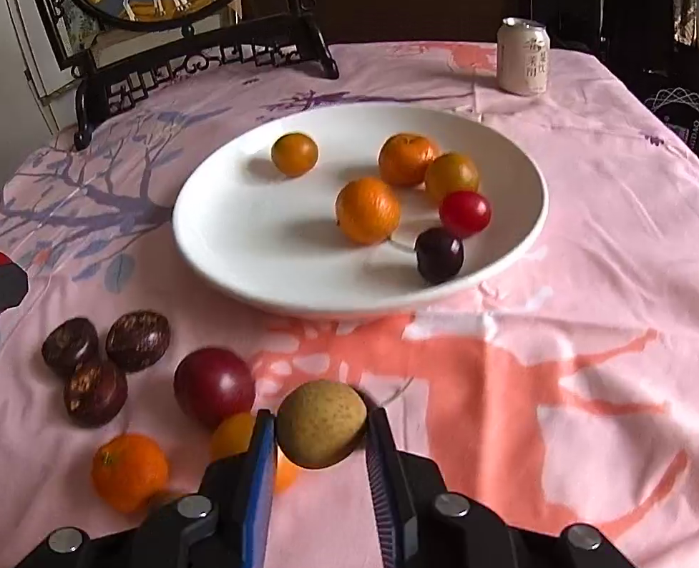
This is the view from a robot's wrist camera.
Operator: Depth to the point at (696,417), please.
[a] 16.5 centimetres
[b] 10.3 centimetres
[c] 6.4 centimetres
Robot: [a] 16.5 centimetres
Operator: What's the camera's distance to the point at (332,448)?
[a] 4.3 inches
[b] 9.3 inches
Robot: [a] 4.3 inches
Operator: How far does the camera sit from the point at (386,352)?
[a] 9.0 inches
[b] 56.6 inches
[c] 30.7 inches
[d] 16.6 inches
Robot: [a] 9.0 inches
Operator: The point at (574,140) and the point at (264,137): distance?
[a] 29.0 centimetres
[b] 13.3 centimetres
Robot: [a] 29.0 centimetres
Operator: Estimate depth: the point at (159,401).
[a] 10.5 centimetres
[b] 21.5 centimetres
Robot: [b] 21.5 centimetres
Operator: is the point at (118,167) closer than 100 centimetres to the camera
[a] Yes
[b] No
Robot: [a] Yes
